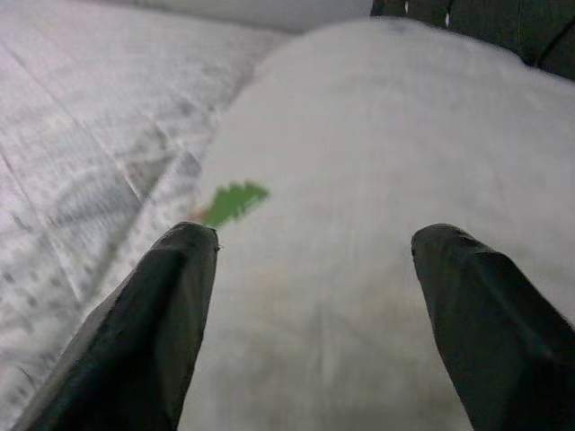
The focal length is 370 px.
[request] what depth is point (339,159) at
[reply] 7.7 inches
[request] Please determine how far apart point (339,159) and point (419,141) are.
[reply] 1.7 inches
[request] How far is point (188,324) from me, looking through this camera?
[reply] 2.9 inches
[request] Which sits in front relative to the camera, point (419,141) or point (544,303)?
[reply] Point (544,303)
